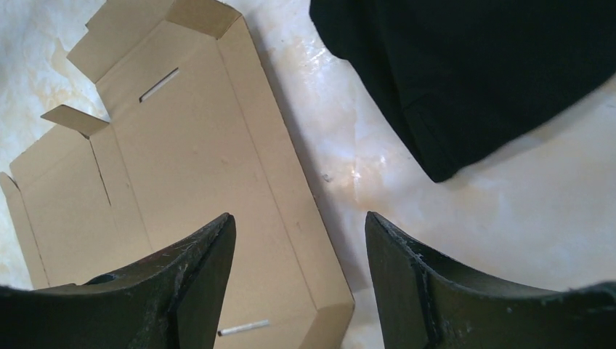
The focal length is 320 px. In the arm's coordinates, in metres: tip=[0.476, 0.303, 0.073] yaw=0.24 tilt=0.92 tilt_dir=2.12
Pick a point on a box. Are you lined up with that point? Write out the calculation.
Box: pixel (118, 185)
Going straight down, the gripper lands at: (331, 209)
Gap right in the image ≈ -0.196 m
Gap up in the image ≈ 0.011 m
Image right, in the arm's axes = (cos(yaw), sin(yaw)) = (cos(0.24), sin(0.24)) = (0.971, 0.238)
Image up, in the arm's axes = (-sin(yaw), cos(yaw)) = (-0.238, 0.971)
Move = gap right × image right + gap up × image up = -0.196 × (0.971, 0.238) + 0.011 × (-0.238, 0.971) = (-0.193, -0.036) m
Goal = tip + move = (0.476, 0.303) + (-0.193, -0.036) = (0.283, 0.267) m
Distance to move = √((-0.193)² + (-0.036)²) = 0.196 m
Lined up (within 0.02 m)? 0.196 ≥ 0.02, so no
